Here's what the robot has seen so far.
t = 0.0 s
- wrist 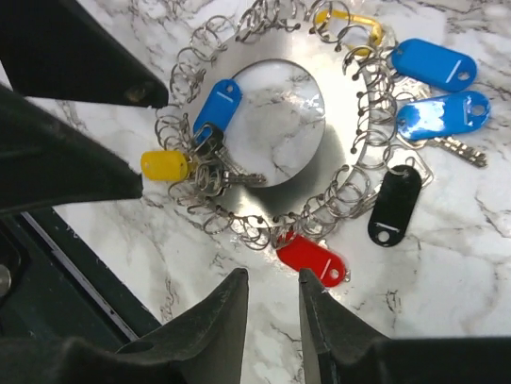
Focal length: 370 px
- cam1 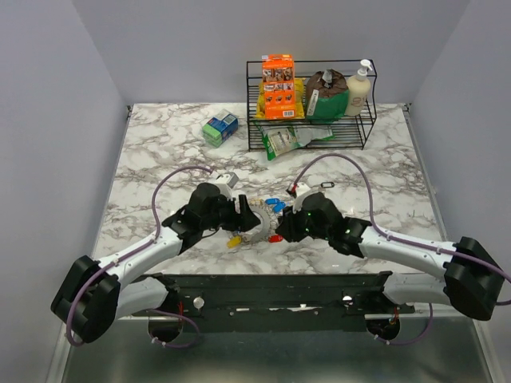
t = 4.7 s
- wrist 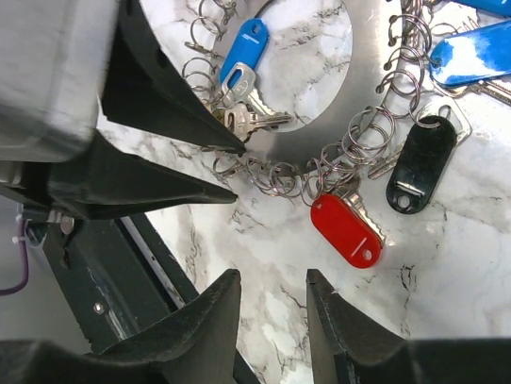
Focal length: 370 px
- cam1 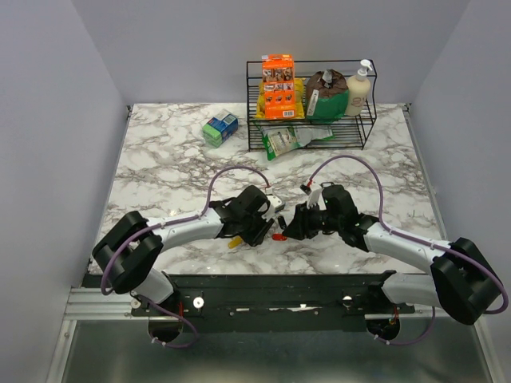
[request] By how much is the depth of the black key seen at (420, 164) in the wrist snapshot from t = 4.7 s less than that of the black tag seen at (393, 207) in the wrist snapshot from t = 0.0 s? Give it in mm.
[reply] 36 mm
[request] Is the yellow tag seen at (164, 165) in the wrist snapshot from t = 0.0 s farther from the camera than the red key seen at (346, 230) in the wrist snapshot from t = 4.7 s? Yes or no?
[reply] yes
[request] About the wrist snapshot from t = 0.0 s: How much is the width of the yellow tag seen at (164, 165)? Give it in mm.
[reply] 22 mm
